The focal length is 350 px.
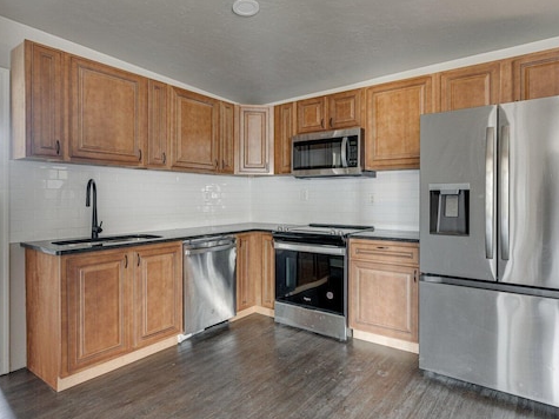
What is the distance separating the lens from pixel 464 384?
2381 millimetres

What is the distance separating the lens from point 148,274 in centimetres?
284

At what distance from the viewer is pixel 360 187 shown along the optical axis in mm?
3755

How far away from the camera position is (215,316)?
3.37 m

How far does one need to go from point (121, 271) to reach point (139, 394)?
2.79ft

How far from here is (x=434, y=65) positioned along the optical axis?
322 centimetres

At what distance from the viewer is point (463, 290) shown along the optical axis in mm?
2363

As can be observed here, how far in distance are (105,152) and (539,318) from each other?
3.22m

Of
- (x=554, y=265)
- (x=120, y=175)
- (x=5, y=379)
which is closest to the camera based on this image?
(x=554, y=265)

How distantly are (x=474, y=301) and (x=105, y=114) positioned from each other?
303 centimetres

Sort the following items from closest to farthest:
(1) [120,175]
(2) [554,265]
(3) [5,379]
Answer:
(2) [554,265]
(3) [5,379]
(1) [120,175]

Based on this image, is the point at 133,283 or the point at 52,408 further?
the point at 133,283

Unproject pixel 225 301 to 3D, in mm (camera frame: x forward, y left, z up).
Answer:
(3469, 524, -900)

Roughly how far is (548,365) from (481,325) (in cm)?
39

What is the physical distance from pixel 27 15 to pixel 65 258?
1.69 metres

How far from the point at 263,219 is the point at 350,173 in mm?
1596

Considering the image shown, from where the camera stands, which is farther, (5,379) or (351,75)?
(351,75)

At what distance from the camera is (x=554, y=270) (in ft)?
6.74

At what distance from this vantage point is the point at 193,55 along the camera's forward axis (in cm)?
307

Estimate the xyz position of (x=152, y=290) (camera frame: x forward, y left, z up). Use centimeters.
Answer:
(287, 102, -65)

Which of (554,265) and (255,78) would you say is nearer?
(554,265)

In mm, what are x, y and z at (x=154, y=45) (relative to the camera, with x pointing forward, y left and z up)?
(2874, 1002, 1323)

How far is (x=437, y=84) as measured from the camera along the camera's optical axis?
9.60ft
